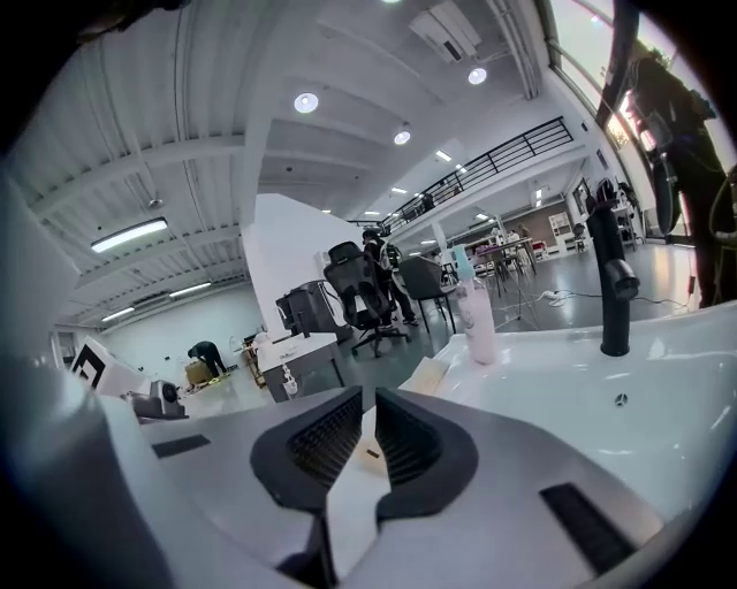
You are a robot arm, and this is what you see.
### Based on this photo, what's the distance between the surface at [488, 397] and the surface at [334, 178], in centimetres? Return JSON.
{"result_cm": 798.5}

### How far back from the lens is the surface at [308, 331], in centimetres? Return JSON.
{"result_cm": 110.7}

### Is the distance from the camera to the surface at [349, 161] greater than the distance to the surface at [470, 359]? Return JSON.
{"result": true}

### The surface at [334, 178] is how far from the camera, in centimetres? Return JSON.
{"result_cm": 612.7}

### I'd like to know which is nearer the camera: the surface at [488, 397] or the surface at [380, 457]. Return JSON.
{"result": "surface at [380, 457]"}

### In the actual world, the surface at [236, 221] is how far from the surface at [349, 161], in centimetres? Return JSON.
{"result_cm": 521.2}

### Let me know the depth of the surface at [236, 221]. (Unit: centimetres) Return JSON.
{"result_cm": 244.0}

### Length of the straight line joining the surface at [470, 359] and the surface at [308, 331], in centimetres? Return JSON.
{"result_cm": 102.2}

